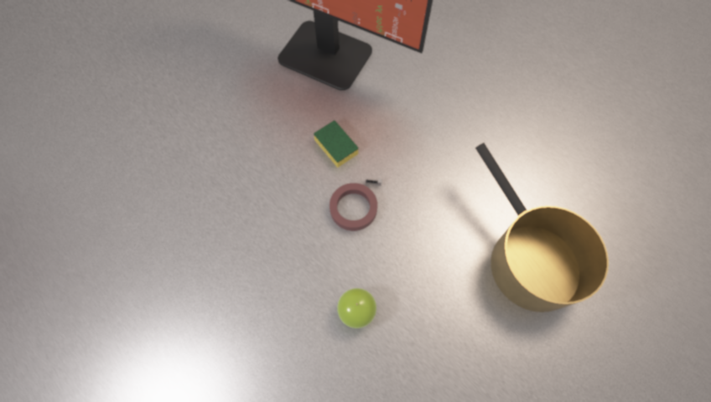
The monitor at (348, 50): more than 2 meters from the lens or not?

No

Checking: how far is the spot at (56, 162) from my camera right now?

1.089 meters or so.

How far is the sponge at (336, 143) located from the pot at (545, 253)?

About 0.537 meters, straight-line.

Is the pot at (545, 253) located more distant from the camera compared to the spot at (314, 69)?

No

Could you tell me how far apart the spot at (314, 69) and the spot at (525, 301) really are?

Around 0.768 meters.

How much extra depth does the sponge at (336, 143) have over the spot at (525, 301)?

My estimate is 0.166 meters.

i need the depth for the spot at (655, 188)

Somewhere near 1.057 meters.

